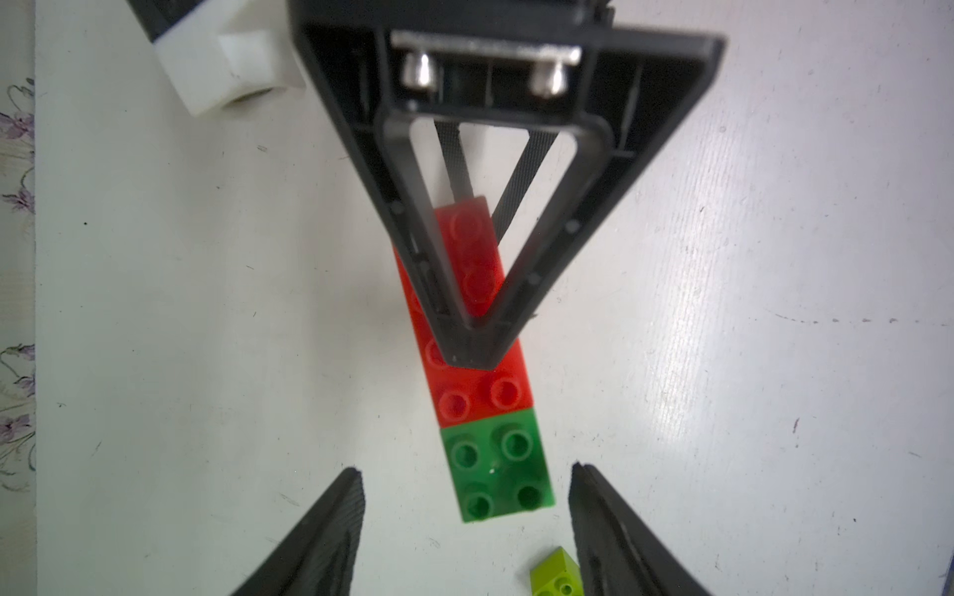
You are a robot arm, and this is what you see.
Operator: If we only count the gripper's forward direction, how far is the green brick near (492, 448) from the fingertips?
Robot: approximately 1.3 cm
